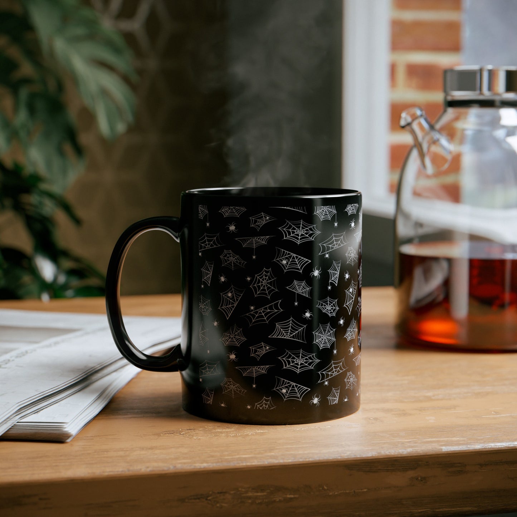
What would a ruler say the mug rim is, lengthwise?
86 millimeters

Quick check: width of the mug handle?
40 millimeters

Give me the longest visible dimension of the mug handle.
65 millimeters

